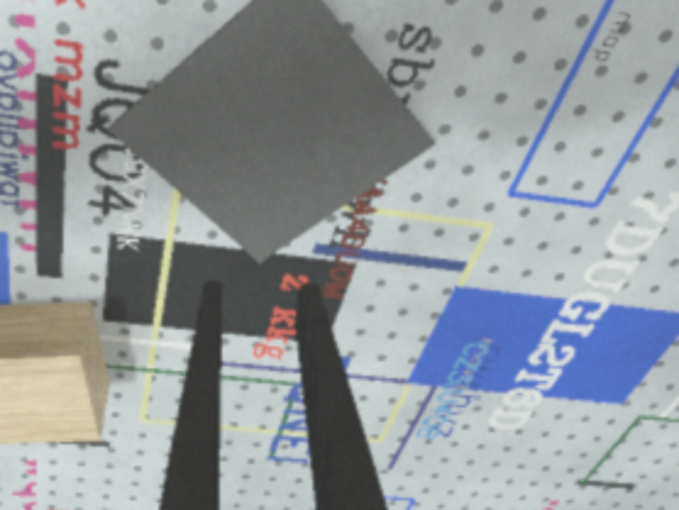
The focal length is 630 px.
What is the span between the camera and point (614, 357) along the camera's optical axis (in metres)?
0.339

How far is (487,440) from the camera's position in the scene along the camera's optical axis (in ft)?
1.219

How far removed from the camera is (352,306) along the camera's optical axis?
290 millimetres

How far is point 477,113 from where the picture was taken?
0.774 feet

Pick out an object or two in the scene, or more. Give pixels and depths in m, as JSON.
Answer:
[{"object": "block", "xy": [23, 372], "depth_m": 0.241}, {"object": "tile", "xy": [274, 120], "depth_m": 0.220}]

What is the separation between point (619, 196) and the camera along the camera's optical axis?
27.3cm

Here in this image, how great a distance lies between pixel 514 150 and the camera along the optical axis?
249 mm

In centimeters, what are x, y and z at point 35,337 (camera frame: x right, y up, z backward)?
(-12.5, -3.4, -24.5)

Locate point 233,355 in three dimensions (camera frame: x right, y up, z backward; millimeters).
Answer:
(-52, -46, -299)

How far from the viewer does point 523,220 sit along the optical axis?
0.273m

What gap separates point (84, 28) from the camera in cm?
18.9
